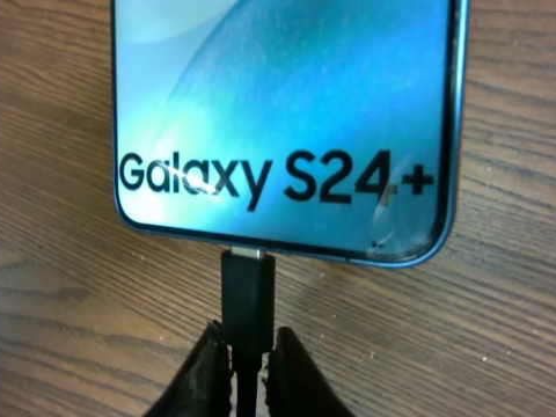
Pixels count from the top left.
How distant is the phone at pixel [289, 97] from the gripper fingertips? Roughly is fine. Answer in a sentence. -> The distance separating the phone at pixel [289, 97] from the fingertips is 6 centimeters.
